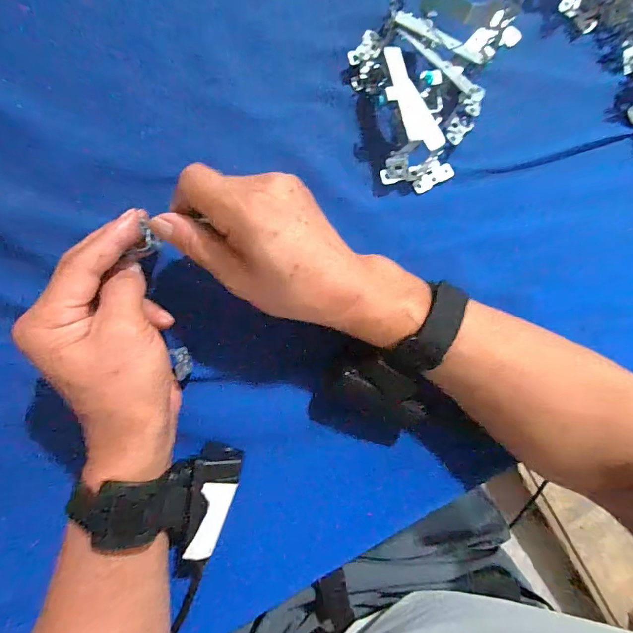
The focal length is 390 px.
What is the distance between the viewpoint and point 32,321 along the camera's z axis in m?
0.204

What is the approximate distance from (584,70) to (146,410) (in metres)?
0.429

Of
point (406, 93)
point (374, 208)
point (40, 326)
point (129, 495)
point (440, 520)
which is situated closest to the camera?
point (40, 326)

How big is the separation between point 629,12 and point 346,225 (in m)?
0.280

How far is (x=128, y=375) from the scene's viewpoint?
0.213m

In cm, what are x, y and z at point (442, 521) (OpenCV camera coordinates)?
(12.1, 19.8, 37.2)

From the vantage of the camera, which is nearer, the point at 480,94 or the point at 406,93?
the point at 406,93

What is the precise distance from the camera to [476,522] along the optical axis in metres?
0.380

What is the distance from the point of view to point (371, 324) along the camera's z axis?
0.239m

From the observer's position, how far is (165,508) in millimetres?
244

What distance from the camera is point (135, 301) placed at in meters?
0.229

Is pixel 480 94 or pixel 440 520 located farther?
pixel 440 520

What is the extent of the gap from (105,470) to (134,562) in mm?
65

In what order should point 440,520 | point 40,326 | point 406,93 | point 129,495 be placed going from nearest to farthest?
point 40,326 < point 129,495 < point 406,93 < point 440,520

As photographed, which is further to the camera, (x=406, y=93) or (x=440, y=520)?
(x=440, y=520)

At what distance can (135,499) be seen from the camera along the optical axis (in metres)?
0.229

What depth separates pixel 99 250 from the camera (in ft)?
0.707

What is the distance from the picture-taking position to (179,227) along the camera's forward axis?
0.225 m

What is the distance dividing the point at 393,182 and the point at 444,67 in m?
0.085

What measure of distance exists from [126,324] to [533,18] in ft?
1.290

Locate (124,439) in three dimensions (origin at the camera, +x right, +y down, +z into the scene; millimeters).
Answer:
(-108, 69, 217)

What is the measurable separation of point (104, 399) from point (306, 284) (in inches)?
5.04

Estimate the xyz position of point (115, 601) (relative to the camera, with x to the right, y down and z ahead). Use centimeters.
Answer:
(-11.8, 16.8, 22.7)
